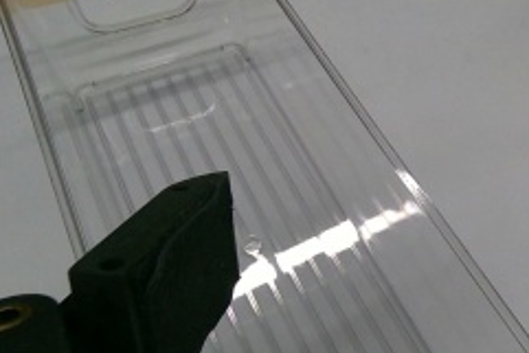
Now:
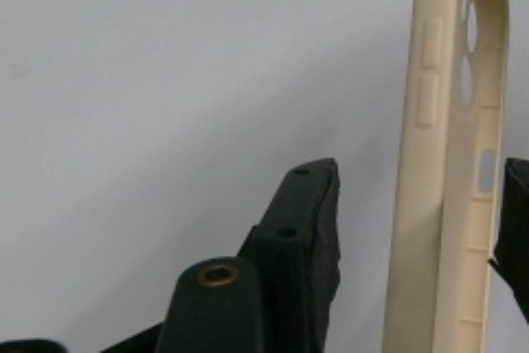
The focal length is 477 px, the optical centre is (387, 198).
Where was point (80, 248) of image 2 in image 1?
[508, 196]
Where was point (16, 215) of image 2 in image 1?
[468, 162]
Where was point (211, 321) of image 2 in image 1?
on the gripper
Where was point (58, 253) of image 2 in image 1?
[495, 195]
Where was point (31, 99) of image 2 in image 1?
[475, 84]
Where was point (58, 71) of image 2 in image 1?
[490, 68]
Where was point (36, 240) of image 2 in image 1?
[481, 182]
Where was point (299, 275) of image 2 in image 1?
on the gripper
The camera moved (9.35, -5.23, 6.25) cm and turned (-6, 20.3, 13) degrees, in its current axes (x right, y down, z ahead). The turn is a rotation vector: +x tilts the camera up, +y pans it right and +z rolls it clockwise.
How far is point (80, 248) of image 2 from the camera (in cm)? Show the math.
Same point in image 1: (508, 196)
Lens distortion: small
Without the rotation = (508, 196) rotated by (6, -20.3, -13) degrees = (329, 139)
Shift in x = 329 − 80 = 249 px
Pixels from centre = 329 − 387 = -58 px
Depth = (focal length × move right − pixels from centre × move ahead) / shift = (477 × 9.35 − (-58) × 6.25) / 249 = (4459.95 − (-362.5)) / 249 = 4822.45 / 249 = 19.4 cm
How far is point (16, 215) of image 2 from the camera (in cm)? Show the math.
Same point in image 1: (468, 162)
Lens distortion: too large to triangulate
Depth ≈ 18.9 cm
